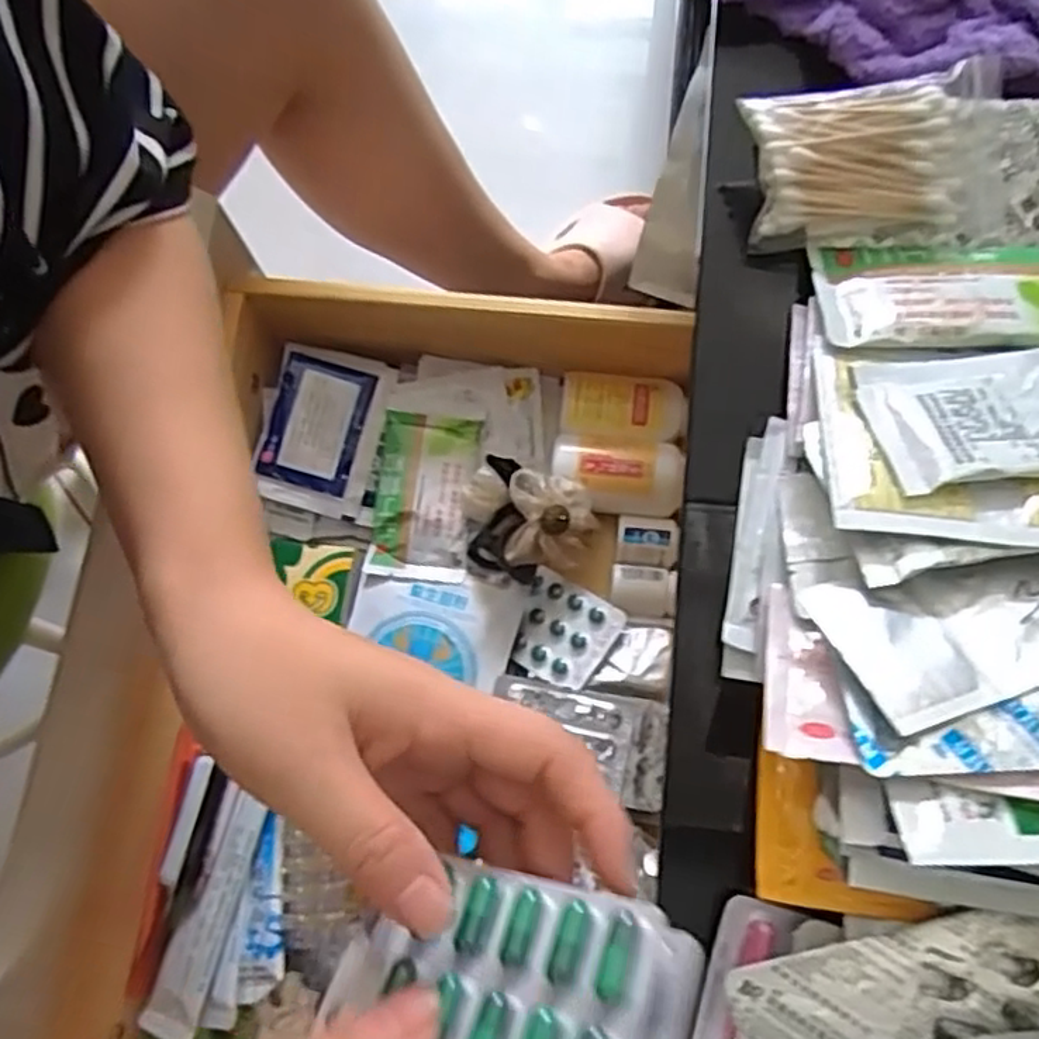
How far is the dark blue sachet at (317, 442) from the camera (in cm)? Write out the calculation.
Endpoints: (340, 353), (302, 509)
Real size: about 9.5 cm
Size in pixels = sqrt((340 - 302)^2 + (509 - 353)^2) = 161 px
Focal length: about 850 px
Distance from the camera = focal length * real size / size in pixels = 850 * 9.5 / 161 = 50.2 cm
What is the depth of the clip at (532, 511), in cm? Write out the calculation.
Endpoints: (469, 518), (597, 518)
Real size: about 7.2 cm
Size in pixels = 597 - 469 = 128 px
Distance from the camera = focal length * real size / size in pixels = 850 * 7.2 / 128 = 47.8 cm
